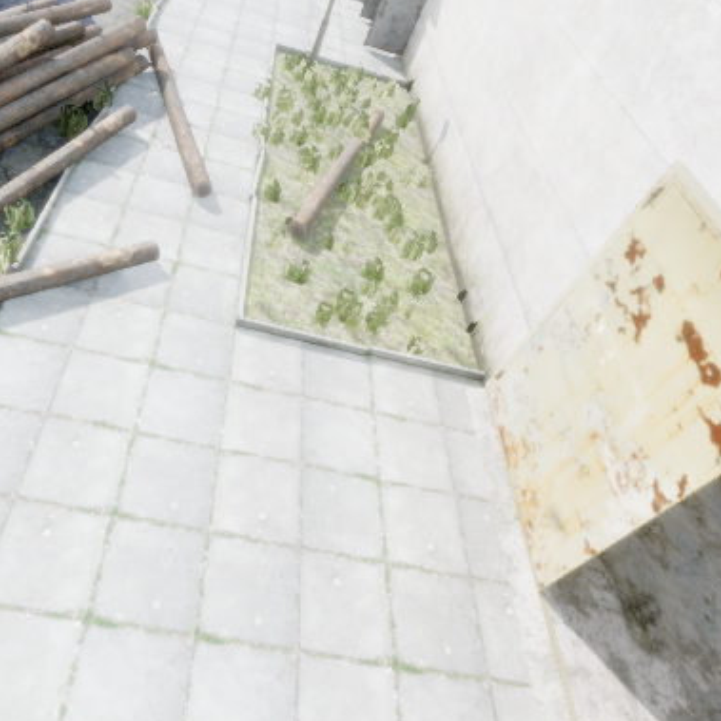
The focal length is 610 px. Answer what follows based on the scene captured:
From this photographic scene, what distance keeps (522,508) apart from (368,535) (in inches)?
80.7

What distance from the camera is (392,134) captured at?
13284 mm

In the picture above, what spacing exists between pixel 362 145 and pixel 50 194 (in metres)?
6.50

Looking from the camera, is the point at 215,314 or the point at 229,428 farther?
the point at 215,314

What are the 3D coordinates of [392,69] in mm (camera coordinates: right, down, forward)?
(858, -8187, 16508)

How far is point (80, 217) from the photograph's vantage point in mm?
8543

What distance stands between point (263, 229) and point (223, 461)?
4467 mm

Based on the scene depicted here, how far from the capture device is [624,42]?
25.6 feet

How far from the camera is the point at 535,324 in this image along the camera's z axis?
337 inches

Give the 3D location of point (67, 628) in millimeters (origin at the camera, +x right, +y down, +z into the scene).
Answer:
(-2646, 2377, 5427)

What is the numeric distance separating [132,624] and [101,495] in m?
1.30

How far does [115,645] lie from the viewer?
5518mm

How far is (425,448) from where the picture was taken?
8.37 metres

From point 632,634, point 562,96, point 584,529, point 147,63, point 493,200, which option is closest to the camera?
point 584,529

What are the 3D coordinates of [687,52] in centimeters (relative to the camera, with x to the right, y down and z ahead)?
(347, -336, 680)

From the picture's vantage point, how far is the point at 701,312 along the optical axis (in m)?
6.09

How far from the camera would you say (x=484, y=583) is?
747 centimetres

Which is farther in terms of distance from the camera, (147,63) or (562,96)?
(147,63)

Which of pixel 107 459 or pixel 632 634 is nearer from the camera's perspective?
pixel 107 459

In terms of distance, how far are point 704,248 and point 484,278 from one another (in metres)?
4.14

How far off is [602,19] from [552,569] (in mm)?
7047

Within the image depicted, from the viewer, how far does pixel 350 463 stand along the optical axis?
7.75m

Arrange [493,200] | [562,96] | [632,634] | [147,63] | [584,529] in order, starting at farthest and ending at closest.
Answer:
[147,63], [493,200], [562,96], [632,634], [584,529]
